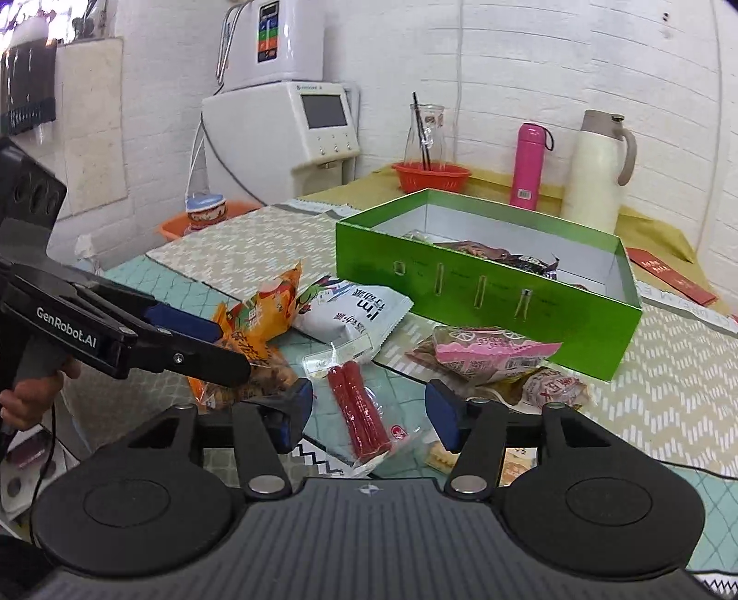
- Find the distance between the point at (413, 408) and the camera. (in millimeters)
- 216 millimeters
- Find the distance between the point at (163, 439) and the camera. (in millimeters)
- 71 millimeters
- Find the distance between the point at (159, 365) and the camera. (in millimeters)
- 130 millimeters
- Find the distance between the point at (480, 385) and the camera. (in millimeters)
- 213 millimeters
